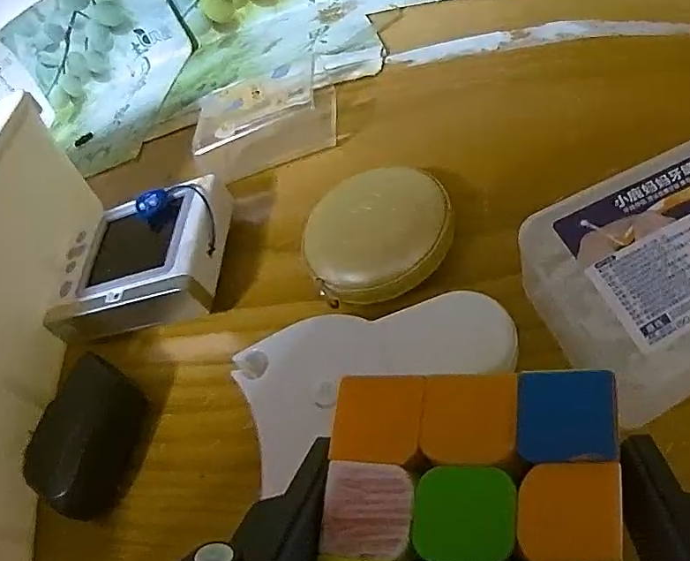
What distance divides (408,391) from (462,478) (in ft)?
0.06

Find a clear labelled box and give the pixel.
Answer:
(689, 263)

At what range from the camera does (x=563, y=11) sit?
0.781ft

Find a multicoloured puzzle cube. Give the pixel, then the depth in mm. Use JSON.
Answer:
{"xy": [472, 517], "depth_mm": 83}

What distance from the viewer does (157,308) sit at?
201mm

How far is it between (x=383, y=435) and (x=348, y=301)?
85 millimetres

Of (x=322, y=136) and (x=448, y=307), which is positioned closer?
(x=448, y=307)

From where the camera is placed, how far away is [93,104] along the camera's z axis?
38.6cm

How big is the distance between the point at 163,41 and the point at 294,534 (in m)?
0.37

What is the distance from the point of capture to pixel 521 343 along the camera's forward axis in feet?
0.51

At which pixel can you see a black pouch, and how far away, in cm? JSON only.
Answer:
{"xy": [86, 445], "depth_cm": 17.6}

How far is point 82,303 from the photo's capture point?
0.21 meters

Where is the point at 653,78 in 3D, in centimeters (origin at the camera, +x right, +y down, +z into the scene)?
(12.6, -8.9, 19.3)

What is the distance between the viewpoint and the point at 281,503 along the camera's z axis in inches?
3.59

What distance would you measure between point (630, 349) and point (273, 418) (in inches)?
3.85

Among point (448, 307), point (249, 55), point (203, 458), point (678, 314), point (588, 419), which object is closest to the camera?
point (588, 419)

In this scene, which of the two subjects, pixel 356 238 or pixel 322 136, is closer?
pixel 356 238

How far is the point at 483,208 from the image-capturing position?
18.7cm

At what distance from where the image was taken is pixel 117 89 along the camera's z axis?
0.38 meters

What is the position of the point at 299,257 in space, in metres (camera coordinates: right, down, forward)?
(-0.018, -0.009, 0.208)

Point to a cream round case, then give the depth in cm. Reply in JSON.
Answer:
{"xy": [381, 232], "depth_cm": 17.9}
